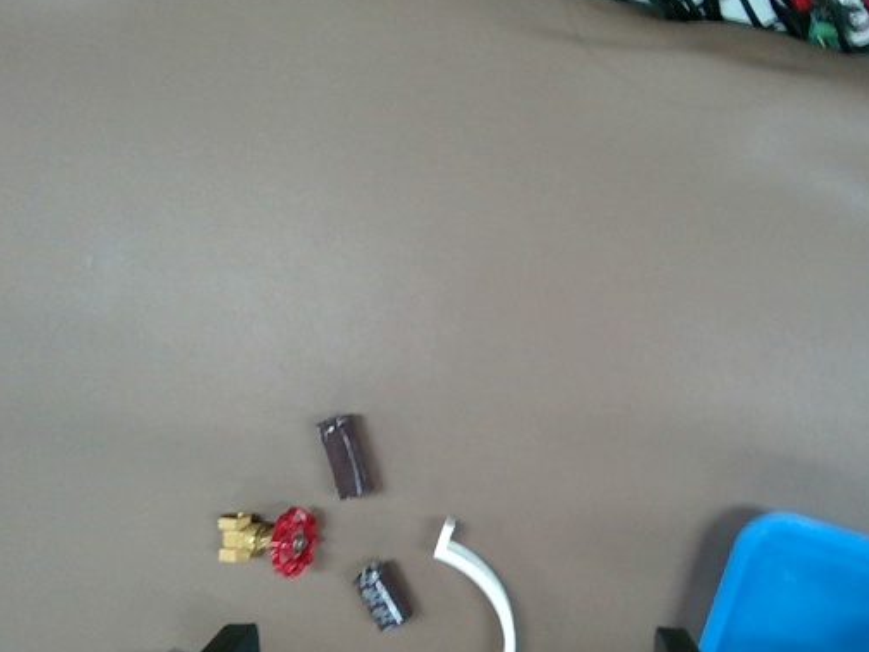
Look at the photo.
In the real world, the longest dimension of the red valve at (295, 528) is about 5.2 centimeters.
